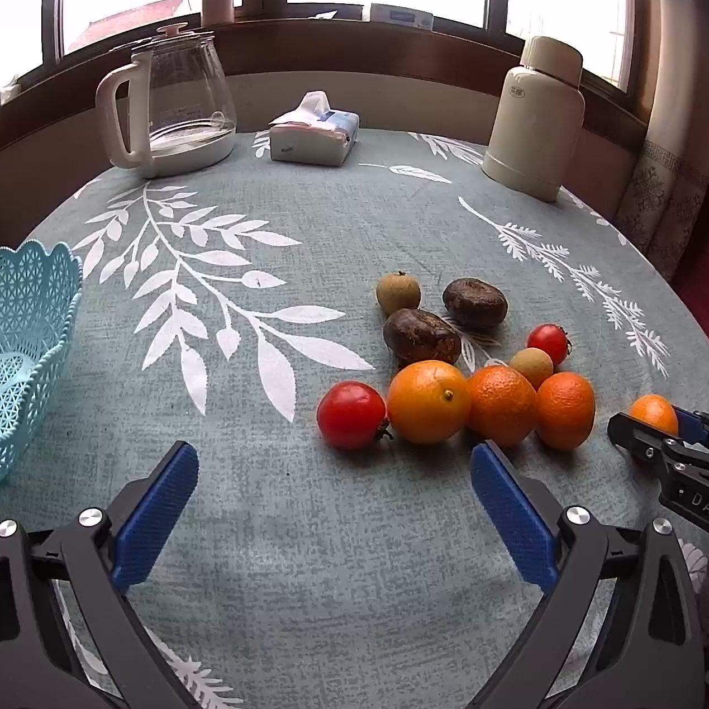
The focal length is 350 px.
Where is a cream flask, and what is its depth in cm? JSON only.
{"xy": [536, 115], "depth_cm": 31.2}
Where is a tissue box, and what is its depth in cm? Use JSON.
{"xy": [313, 131], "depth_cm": 34.6}
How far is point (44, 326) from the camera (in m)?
0.168
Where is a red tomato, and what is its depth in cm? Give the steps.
Pixel: (351, 413)
Opposite edges: (318, 426), (386, 404)
Span in the image = sqrt((386 - 318)^2 + (426 - 404)^2) = 71 px
Actual span: about 3.0 cm
Distance = focal length * actual span / span in the image = 350 * 3.0 / 71 = 14.8 cm
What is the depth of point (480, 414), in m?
0.138
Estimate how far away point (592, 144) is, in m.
0.582
